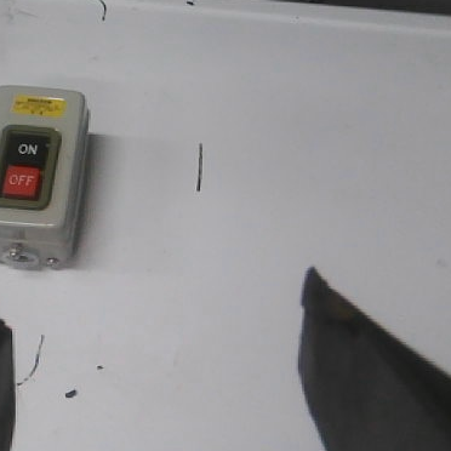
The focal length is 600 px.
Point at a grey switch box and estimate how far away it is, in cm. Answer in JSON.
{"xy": [29, 171], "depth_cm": 32.4}
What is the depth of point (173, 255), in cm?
35.9
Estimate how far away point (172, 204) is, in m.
0.377
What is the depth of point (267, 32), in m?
0.461
